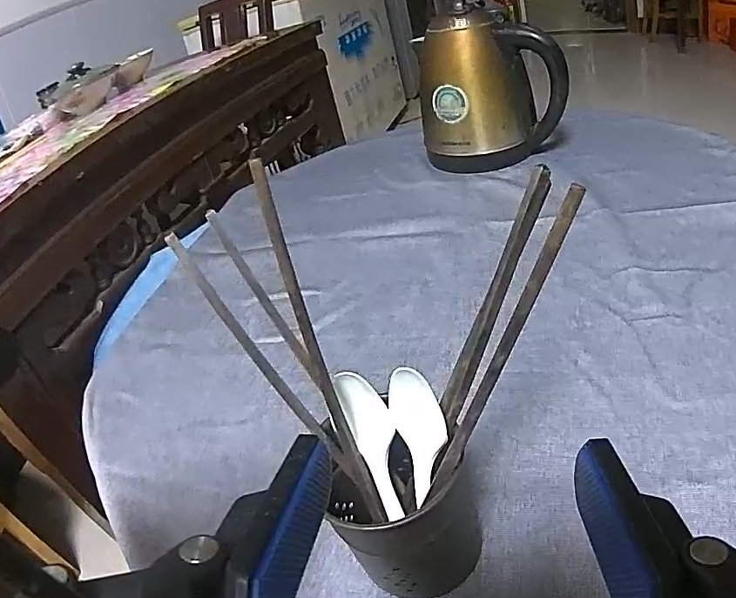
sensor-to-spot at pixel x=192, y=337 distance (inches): 22
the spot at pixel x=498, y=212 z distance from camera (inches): 23
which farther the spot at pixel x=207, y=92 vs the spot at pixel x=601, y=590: spot at pixel x=207, y=92
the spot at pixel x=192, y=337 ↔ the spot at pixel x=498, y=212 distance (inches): 14
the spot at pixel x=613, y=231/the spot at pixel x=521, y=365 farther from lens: spot at pixel x=613, y=231
